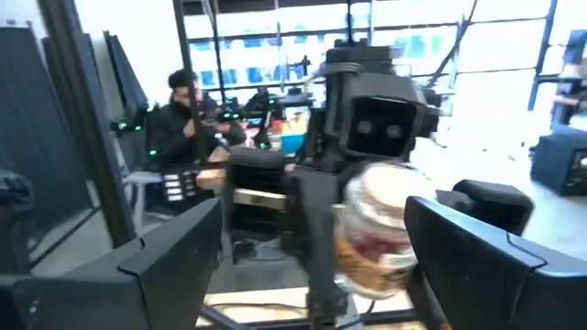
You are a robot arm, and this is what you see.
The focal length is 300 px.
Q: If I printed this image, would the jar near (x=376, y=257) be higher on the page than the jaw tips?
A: No
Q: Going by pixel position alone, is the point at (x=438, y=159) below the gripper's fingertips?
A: No
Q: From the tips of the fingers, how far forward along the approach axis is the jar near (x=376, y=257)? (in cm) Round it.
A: About 2 cm
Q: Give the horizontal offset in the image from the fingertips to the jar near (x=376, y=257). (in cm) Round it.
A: 3 cm right
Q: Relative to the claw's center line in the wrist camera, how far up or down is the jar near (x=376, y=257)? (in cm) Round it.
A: 3 cm down
